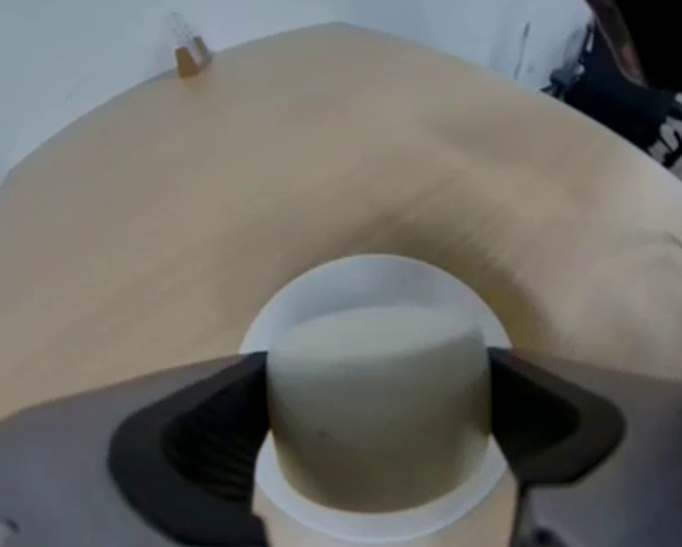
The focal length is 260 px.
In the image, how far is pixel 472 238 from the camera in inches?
7.13

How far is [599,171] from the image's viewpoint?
0.662 ft

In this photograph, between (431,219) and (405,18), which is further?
(405,18)

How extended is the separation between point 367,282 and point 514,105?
334 mm

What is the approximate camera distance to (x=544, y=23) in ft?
2.770

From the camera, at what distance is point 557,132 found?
236 mm

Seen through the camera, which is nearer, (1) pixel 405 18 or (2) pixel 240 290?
(2) pixel 240 290

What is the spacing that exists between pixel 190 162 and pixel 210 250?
0.437 ft

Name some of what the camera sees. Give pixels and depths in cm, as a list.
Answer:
- small holder (191, 56): 36.7 cm

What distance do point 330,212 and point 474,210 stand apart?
0.118 metres

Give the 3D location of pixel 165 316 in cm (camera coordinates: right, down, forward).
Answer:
(-12.4, 3.4, 17.3)

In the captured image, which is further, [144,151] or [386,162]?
[144,151]

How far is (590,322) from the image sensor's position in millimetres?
141

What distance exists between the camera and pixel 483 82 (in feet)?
0.986

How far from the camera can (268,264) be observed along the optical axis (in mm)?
186

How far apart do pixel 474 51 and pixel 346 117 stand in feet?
3.750

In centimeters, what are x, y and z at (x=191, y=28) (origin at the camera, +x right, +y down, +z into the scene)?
(-35.0, -52.1, 38.8)

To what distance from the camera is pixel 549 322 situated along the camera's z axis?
0.482ft
